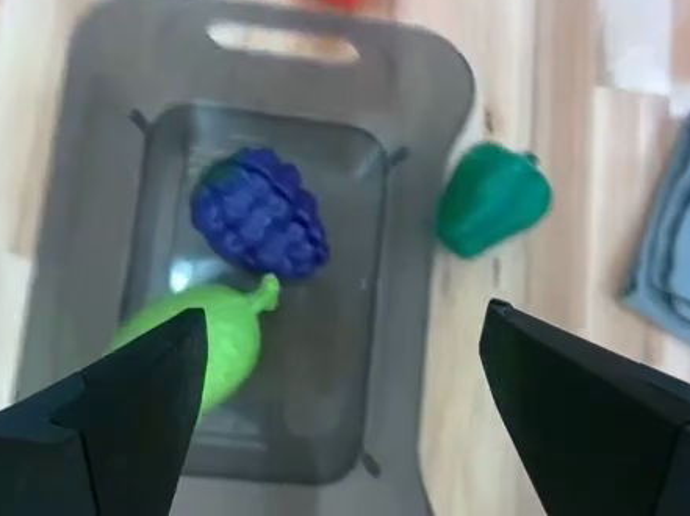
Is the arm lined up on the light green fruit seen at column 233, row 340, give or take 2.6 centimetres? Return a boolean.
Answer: False
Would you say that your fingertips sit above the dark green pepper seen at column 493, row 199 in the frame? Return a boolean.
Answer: False.
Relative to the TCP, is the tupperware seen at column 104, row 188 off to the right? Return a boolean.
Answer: False
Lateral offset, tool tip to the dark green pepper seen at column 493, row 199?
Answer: 7.3 centimetres to the right.
